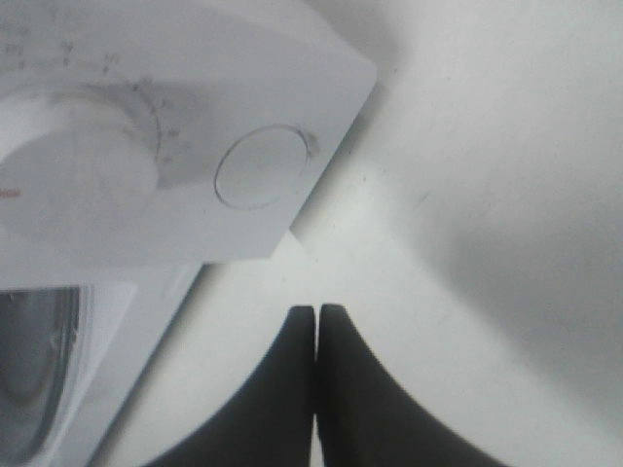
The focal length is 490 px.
Question: What's the z-distance of the spot at pixel (424, 400) from the camera? Round it.
Answer: Approximately 17 centimeters

Question: What's the z-distance of the spot at pixel (148, 267) from the camera? Round it.
Answer: Approximately 17 centimeters

Question: What's the z-distance of the spot at pixel (339, 34) from the camera? Round it.
Answer: Approximately 20 centimeters

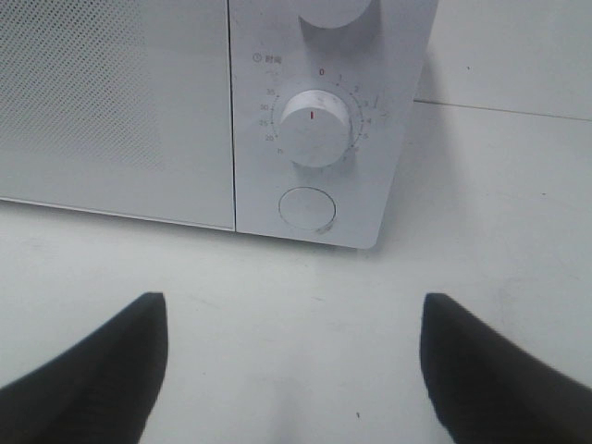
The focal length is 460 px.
Question: What's the z-distance of the spot at pixel (77, 165) from the camera? Round it.
Answer: Approximately 29 centimeters

Question: What's the z-distance of the spot at pixel (222, 196) from the camera? Round it.
Answer: Approximately 29 centimeters

Question: What's the z-distance of the spot at pixel (153, 229) from the camera? Round it.
Answer: Approximately 33 centimeters

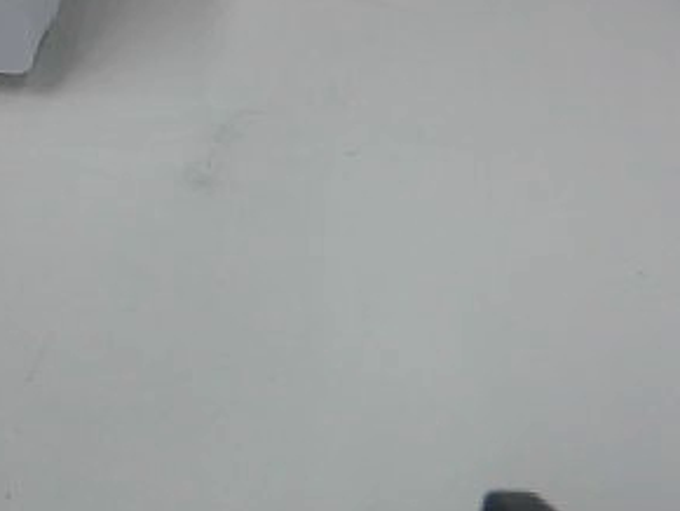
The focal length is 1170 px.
Question: What's the z-distance of the spot at pixel (439, 338) from the camera? Round it.
Answer: Approximately 46 centimeters

Question: What's the z-distance of the spot at pixel (287, 385) from the camera? Round it.
Answer: Approximately 43 centimeters

Question: What's the z-distance of the spot at pixel (191, 111) from the camera? Round it.
Answer: Approximately 53 centimeters

